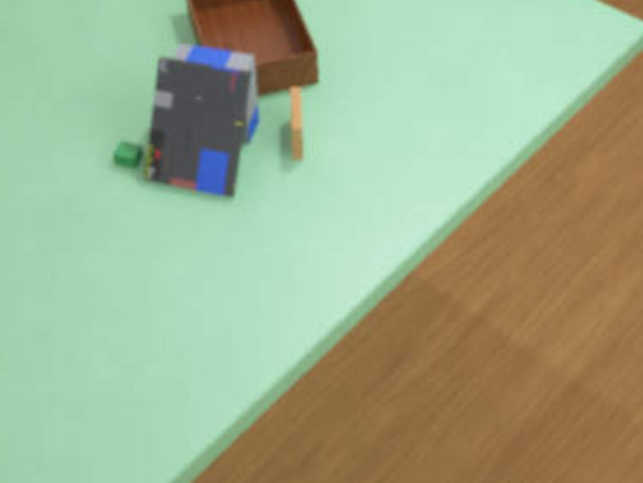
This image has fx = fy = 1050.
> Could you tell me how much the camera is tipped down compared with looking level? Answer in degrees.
~51°.
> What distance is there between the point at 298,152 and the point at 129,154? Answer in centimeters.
~16.6 cm.
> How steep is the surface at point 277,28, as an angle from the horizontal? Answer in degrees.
~0°.
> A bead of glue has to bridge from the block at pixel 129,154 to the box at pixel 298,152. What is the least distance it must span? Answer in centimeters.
~14.9 cm.
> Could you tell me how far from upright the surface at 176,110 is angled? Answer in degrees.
~38°.
